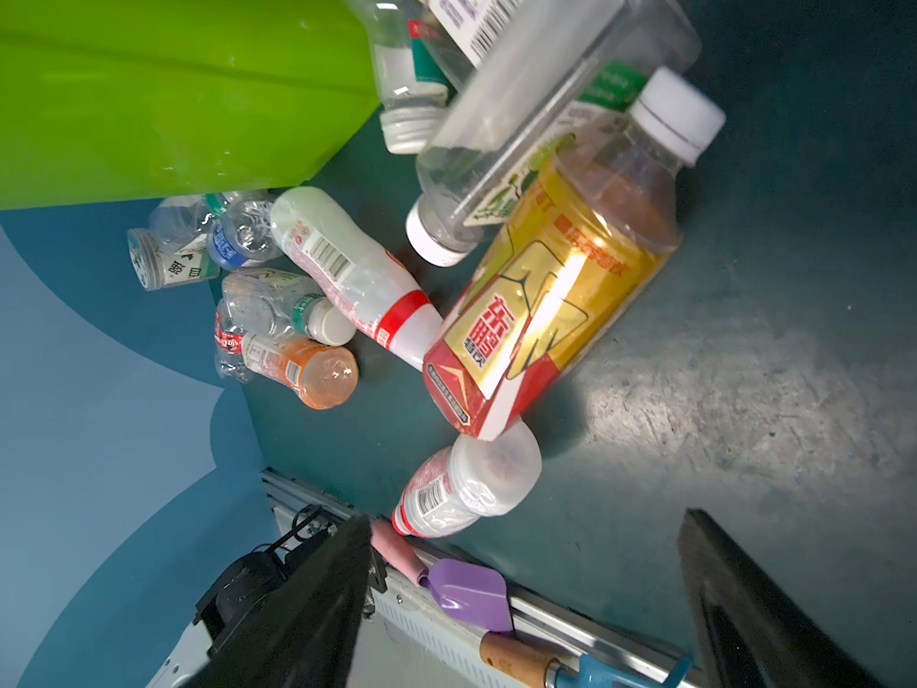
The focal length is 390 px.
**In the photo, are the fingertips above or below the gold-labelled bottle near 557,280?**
Below.

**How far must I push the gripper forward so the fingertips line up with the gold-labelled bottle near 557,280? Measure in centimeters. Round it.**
8 centimeters.

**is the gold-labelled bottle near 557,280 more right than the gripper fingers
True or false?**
True.

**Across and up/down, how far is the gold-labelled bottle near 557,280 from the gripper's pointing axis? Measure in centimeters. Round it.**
Right 2 centimeters, then up 3 centimeters.

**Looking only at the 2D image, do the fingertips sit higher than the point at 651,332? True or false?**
False.

